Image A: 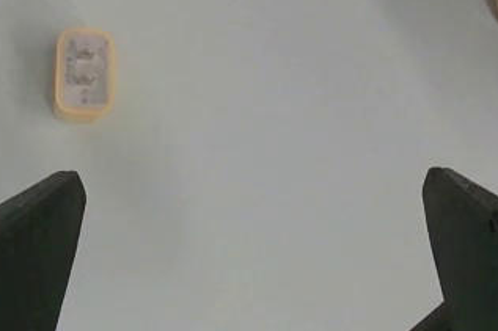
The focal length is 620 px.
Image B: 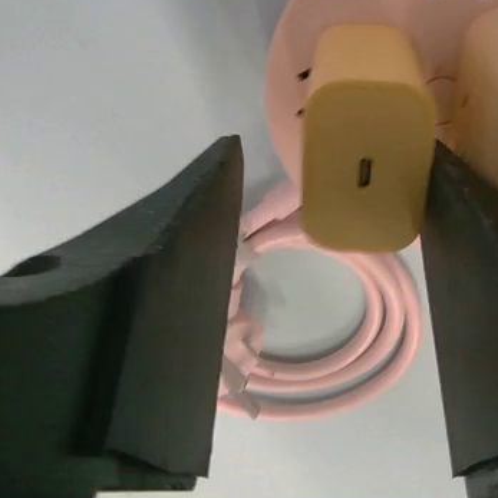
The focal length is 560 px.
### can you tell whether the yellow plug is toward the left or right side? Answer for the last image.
Right

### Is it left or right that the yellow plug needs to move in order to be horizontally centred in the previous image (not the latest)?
Right

